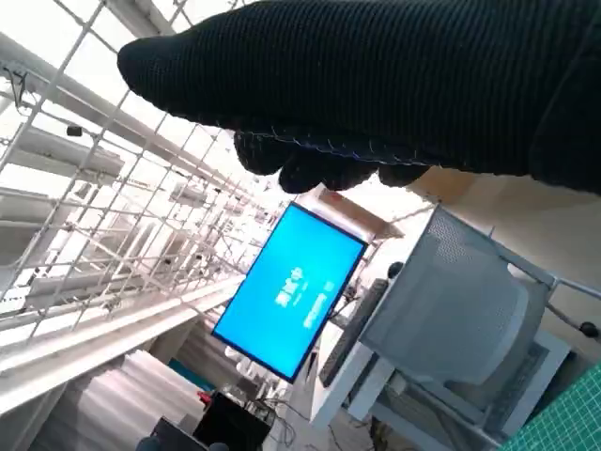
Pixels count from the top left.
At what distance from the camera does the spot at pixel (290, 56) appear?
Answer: 0.062 metres
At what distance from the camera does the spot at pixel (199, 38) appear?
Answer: 0.070 metres
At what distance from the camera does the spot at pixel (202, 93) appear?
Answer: 0.072 metres
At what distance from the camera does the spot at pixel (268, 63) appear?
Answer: 0.064 metres
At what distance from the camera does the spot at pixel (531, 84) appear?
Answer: 0.050 metres
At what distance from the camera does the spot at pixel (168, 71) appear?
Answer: 0.073 metres
